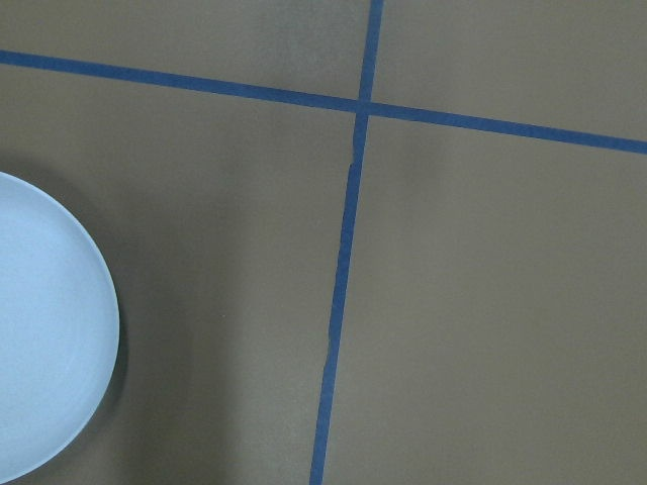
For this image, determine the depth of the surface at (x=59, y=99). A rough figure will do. 36 centimetres.
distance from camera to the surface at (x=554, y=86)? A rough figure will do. 38 centimetres.
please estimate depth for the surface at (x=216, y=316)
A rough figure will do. 36 centimetres.
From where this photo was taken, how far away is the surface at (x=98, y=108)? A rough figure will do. 36 centimetres.
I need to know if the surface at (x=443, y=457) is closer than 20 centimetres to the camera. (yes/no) No.
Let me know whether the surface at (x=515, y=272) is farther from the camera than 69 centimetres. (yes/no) No.
